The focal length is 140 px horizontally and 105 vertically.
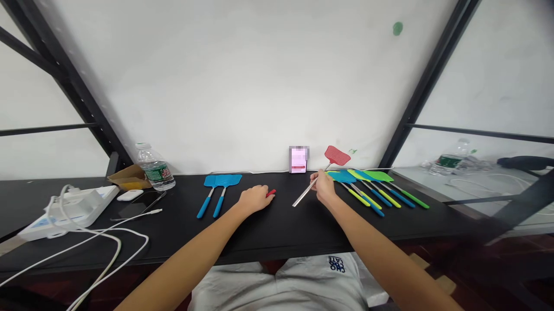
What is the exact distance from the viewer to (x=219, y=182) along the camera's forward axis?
1.791 feet

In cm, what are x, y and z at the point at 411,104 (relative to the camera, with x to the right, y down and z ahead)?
(51.6, -26.6, 53.9)

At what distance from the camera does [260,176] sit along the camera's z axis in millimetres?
616

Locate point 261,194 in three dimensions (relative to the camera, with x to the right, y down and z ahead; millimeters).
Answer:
(-54, 145, 392)

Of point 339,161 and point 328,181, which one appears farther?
point 339,161

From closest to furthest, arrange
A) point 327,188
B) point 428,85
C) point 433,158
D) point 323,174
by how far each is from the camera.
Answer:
1. point 327,188
2. point 323,174
3. point 428,85
4. point 433,158

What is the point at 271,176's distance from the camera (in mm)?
625

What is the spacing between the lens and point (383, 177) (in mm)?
618

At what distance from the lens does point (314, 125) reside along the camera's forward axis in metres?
0.568

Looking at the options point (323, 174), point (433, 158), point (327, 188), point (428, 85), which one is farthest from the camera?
point (433, 158)

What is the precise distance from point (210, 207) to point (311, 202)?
1.010 feet

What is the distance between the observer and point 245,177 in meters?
0.606

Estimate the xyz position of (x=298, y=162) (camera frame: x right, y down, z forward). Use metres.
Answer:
(0.088, 0.041, 0.641)

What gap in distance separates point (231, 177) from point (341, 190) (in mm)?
453

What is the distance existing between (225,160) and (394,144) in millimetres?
765

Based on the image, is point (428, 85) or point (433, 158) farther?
point (433, 158)

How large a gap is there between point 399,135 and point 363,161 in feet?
0.679

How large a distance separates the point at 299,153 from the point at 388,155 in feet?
1.417

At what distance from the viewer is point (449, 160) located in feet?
1.993

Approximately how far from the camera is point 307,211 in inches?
16.70

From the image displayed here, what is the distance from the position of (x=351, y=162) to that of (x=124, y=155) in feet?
3.260

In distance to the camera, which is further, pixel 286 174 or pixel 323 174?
pixel 286 174

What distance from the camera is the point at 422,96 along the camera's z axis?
0.516 meters
